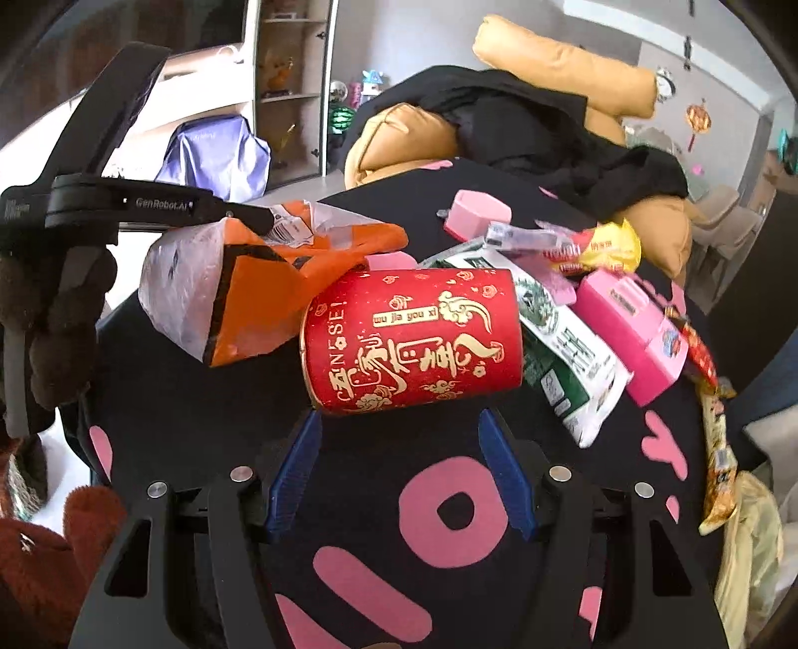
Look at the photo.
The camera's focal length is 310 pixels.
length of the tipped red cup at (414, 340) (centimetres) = 8.7
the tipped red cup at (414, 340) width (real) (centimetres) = 5.8
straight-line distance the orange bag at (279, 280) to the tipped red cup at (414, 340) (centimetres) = 5.6
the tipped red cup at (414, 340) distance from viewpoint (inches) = 4.5
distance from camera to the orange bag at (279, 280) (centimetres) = 10.8
